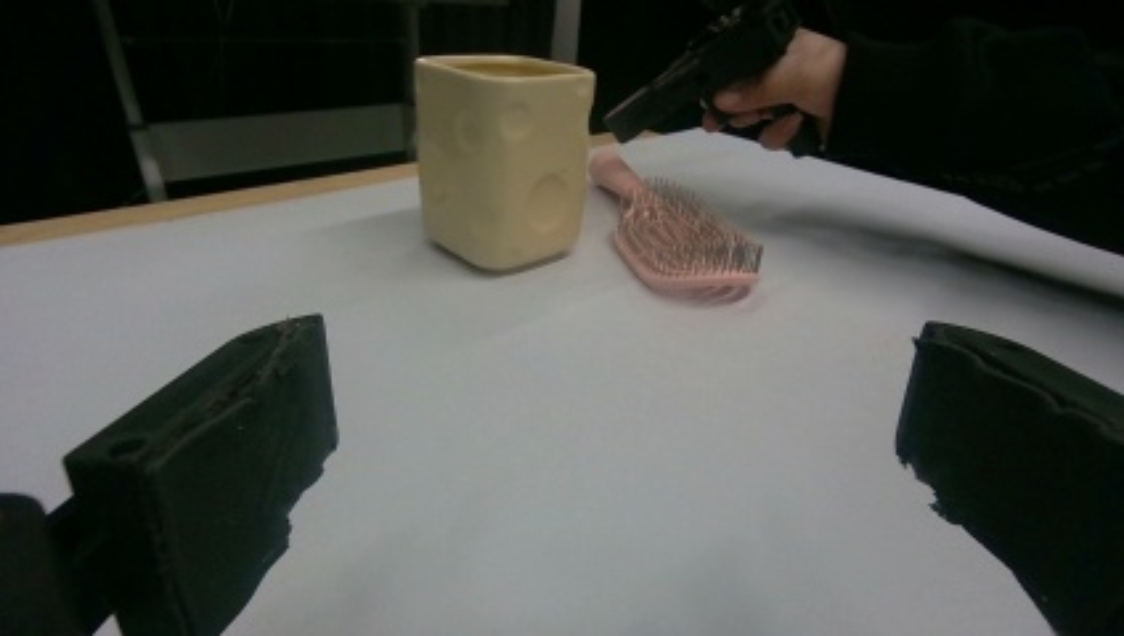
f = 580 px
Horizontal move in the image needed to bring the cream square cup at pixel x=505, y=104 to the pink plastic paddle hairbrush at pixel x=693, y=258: right.
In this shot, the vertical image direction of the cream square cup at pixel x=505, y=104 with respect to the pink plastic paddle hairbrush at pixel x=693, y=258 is up.
